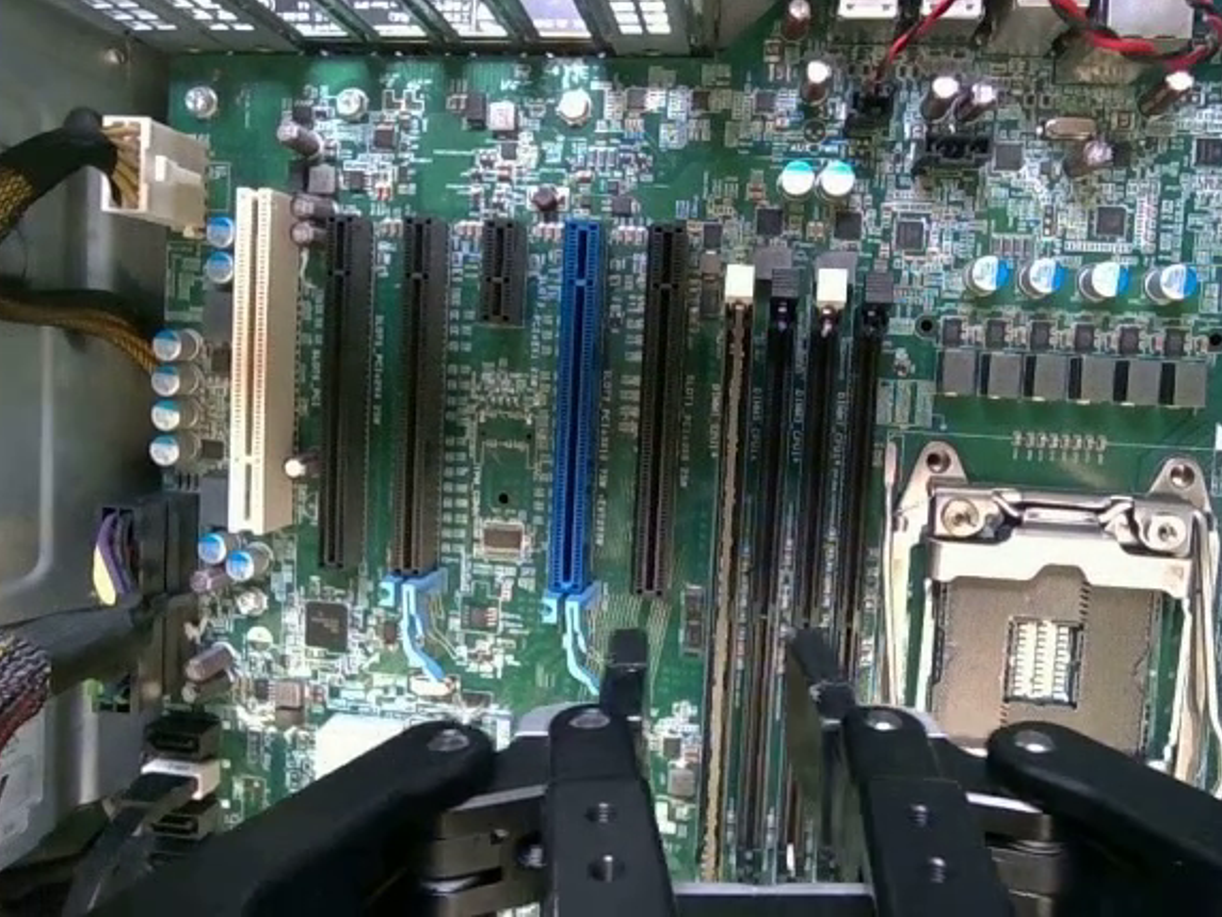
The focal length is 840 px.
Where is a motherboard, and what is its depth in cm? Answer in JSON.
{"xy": [504, 472], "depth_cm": 21.5}
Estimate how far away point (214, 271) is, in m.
0.213
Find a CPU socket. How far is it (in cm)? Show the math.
Location: (1048, 640)
Endpoints: (886, 603), (1214, 623)
Apparent size = sqrt((1214 - 886)^2 + (623 - 603)^2) = 329 px
Real size ≈ 7.5 cm
Depth = focal length * real size / apparent size = 840 * 7.5 / 329 = 19.1 cm
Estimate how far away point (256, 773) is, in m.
0.228
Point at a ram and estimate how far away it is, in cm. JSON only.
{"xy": [732, 536], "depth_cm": 20.7}
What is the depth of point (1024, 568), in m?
0.194
